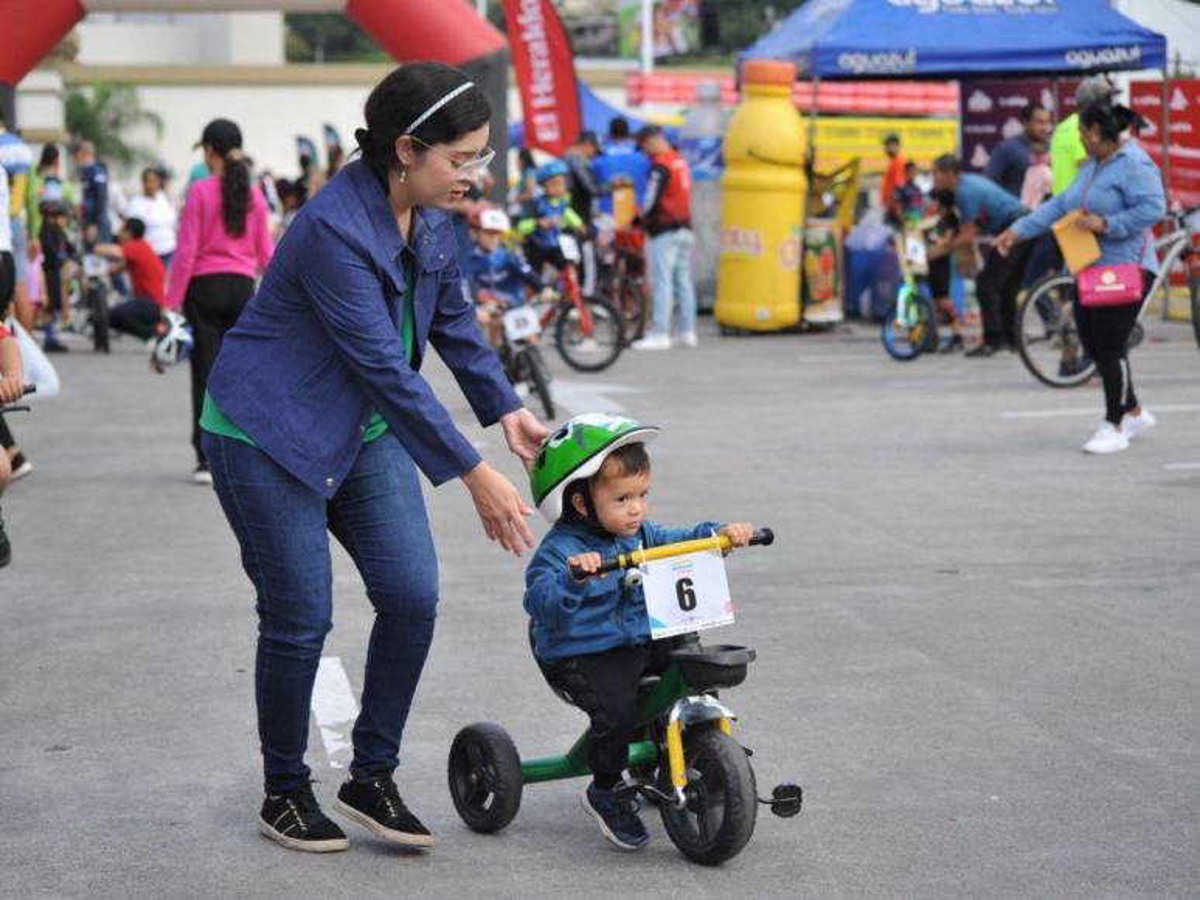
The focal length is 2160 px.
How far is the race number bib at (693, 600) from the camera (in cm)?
483.2
